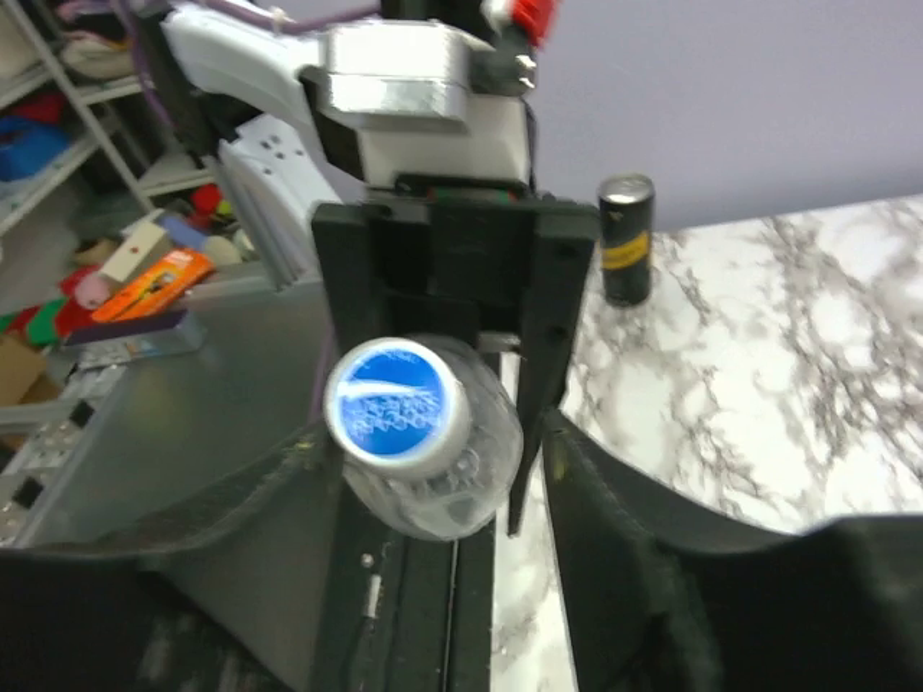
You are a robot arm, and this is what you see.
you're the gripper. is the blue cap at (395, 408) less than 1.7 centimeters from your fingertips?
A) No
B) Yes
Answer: A
